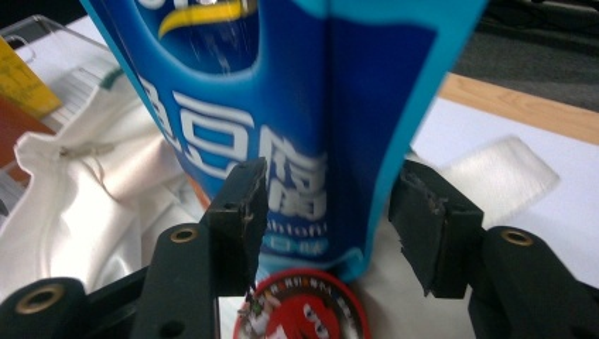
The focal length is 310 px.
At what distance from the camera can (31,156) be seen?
0.659ft

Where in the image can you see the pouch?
(283, 85)

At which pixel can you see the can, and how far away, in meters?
(304, 311), 0.146 meters

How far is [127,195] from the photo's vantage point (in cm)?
21.9

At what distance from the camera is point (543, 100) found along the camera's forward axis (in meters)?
0.353

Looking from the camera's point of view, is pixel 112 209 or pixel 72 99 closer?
pixel 112 209

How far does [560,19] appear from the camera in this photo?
150.1 cm

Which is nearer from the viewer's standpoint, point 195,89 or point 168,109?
point 195,89

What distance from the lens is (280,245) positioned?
5.77 inches

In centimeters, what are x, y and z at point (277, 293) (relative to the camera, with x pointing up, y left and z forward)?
(-6.2, 1.1, 15.4)

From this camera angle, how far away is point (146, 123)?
227 mm

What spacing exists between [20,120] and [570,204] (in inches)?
19.49

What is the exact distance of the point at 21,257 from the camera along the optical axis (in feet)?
0.630

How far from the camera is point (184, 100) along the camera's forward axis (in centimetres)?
10.5

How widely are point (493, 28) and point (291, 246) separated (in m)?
1.836

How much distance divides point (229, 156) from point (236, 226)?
0.052 meters

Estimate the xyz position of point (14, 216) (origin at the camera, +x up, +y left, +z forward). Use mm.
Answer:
(-30, 175, 188)

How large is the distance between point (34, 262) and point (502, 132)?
1.308ft

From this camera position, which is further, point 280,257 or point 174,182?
point 174,182
